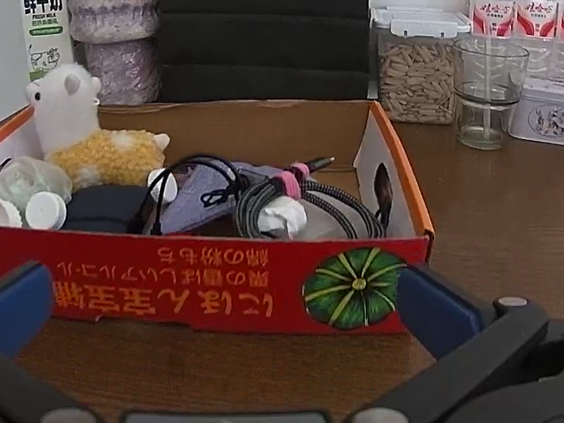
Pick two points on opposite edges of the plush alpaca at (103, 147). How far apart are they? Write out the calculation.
Real size ≈ 13.2 cm
Endpoints: (28, 86), (146, 182)
Apparent size = √((146 - 28)² + (182 - 86)²) = 152 px
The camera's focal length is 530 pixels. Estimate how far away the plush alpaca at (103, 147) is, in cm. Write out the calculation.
Depth = focal length × real size / apparent size = 530 × 13.2 / 152 = 46.0 cm
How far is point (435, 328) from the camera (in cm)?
10.7
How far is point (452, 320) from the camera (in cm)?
10.0
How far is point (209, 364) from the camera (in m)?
0.279
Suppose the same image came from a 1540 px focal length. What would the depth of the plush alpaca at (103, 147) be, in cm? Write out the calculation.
Depth = focal length × real size / apparent size = 1540 × 13.2 / 152 = 133.7 cm
